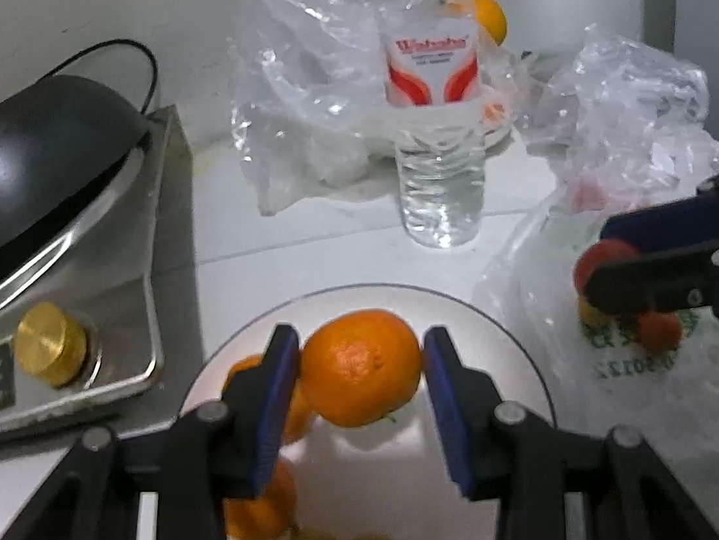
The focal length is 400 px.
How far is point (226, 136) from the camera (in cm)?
54.5
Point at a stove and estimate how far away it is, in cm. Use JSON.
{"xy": [69, 268], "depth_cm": 20.7}
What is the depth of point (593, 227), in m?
0.25
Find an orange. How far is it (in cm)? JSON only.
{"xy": [362, 362], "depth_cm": 10.9}
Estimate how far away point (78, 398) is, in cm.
14.9
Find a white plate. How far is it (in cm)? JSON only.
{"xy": [380, 477], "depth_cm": 16.0}
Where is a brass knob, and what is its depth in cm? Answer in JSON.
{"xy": [48, 341], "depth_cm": 14.0}
